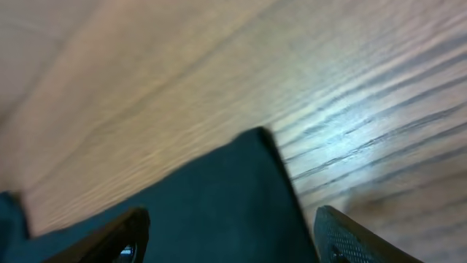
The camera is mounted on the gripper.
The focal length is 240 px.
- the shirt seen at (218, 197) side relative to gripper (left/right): Left
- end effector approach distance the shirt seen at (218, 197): 7.2 centimetres
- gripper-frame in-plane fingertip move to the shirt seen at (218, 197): Left by 1.0 centimetres and down by 5.1 centimetres
